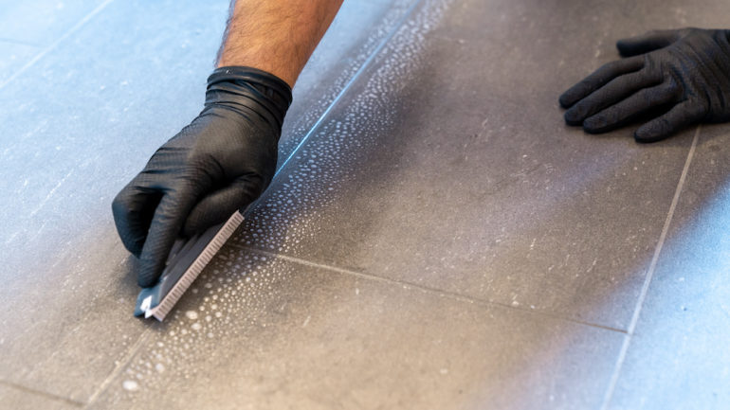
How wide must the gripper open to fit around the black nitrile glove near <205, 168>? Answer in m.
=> 0.083 m.
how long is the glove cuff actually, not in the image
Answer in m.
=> 0.075 m.
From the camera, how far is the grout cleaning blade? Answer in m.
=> 0.791 m.
